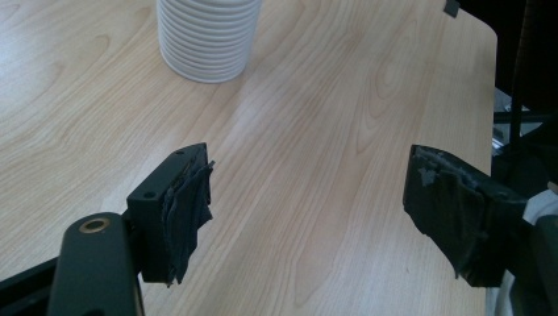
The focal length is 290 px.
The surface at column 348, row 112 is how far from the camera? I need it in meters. 0.257 meters.
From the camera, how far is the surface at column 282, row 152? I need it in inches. 8.5 inches.
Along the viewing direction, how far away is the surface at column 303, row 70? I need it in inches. 10.5 inches.
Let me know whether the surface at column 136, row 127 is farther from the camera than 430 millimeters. No.
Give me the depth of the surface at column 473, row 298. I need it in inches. 8.0 inches.
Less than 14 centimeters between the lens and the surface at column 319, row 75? No.
